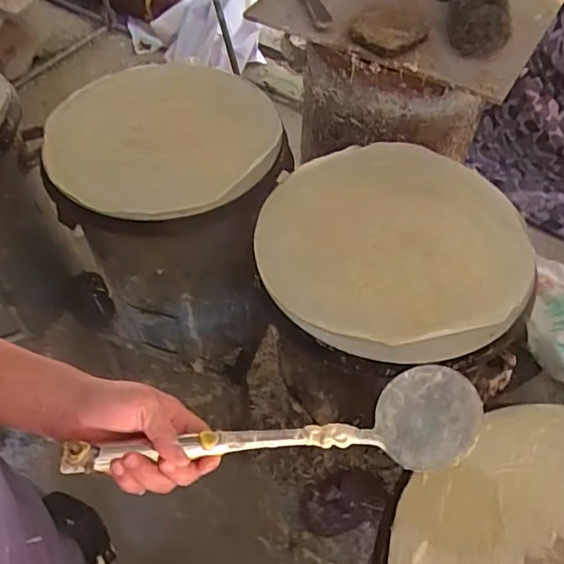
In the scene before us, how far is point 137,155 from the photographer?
958 millimetres

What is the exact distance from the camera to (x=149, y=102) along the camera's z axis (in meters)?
0.978

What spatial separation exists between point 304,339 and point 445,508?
0.259 metres

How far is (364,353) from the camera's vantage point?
0.702 meters

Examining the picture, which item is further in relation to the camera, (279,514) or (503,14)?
(279,514)

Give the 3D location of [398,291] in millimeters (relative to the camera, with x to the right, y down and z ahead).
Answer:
(159, 13, 759)

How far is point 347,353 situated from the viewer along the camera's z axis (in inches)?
27.83

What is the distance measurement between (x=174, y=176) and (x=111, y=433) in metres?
0.617

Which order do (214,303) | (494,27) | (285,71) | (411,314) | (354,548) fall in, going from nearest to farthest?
(411,314), (494,27), (214,303), (354,548), (285,71)

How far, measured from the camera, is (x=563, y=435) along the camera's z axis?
24.87 inches

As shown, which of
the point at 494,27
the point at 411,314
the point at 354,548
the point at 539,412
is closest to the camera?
the point at 539,412

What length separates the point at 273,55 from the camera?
2.609 metres

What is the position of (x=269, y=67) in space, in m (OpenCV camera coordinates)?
(-0.056, -0.961, 2.493)

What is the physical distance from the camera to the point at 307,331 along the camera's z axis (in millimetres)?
720

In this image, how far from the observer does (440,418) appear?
1.694ft

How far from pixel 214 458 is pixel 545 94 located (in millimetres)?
2129

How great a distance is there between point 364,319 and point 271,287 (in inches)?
5.25

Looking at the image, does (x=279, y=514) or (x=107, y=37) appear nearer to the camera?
(x=279, y=514)

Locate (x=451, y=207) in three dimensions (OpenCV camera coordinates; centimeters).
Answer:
(26.0, -11.4, 85.4)

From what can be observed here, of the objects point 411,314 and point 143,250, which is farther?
point 143,250

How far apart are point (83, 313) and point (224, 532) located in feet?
2.042

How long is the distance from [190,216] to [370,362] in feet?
1.172

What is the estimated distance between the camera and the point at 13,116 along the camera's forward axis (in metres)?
0.995
